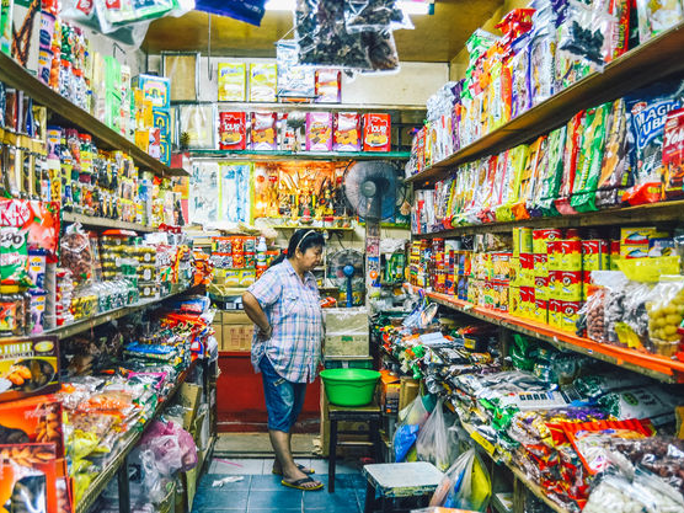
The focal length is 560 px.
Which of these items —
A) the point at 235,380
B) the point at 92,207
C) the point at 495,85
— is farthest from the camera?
the point at 235,380

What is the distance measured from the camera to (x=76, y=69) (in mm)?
2320

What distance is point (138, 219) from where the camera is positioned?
3.33 metres

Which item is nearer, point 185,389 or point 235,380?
point 185,389

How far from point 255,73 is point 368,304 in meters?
2.70

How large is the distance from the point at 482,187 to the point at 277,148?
2987mm

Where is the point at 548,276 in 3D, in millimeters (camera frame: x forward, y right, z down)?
(2407, 879, 84)

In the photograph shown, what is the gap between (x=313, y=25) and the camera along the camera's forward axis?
229cm

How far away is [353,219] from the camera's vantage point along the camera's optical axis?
6129mm

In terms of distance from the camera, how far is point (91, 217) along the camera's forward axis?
2514mm

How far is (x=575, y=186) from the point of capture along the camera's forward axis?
2.20m

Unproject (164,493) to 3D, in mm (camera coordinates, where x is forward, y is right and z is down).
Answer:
(3036, -973, 1299)

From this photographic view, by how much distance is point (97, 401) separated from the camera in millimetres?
2341

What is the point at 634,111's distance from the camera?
189cm

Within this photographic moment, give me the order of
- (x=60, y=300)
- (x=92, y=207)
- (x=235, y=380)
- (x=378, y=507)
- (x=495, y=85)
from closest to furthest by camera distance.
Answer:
(x=60, y=300) < (x=92, y=207) < (x=495, y=85) < (x=378, y=507) < (x=235, y=380)

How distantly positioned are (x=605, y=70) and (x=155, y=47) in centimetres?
514

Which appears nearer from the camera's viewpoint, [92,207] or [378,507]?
[92,207]

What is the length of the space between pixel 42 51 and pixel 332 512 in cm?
343

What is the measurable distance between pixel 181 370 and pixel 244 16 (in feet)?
7.51

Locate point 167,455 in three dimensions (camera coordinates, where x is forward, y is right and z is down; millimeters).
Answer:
(3104, -974, 1115)

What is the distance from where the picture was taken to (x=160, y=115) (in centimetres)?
375

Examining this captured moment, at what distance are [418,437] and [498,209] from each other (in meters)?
1.74

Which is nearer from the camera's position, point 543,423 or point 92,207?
point 543,423
